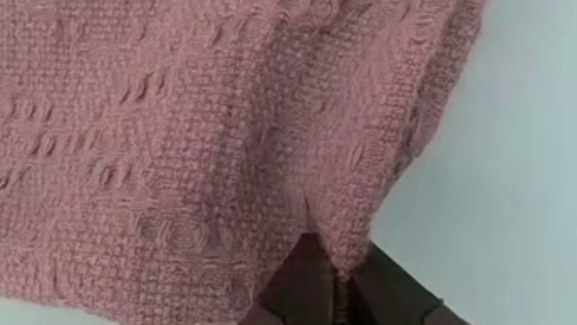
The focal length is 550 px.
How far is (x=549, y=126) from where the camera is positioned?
149 millimetres

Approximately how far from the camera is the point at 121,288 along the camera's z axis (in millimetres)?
119

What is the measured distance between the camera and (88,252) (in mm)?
121

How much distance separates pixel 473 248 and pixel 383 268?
0.257ft

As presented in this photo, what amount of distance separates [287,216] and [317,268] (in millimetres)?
37

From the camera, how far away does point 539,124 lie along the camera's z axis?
0.15 metres

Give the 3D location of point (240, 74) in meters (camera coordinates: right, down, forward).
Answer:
(-0.010, -0.019, 0.117)

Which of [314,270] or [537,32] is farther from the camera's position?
[537,32]

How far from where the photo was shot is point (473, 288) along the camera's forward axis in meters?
0.16

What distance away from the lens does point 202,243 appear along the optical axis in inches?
4.68

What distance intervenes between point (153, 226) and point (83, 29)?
0.198ft

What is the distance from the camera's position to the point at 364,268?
0.09 m

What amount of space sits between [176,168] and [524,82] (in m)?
0.10

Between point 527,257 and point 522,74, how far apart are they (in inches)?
2.01

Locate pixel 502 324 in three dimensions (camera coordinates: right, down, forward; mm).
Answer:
(62, 47, 158)

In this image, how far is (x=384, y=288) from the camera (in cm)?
7.9

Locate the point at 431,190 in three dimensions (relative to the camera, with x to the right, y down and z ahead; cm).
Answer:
(4.0, 0.8, 15.4)

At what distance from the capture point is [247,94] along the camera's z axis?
4.61 inches
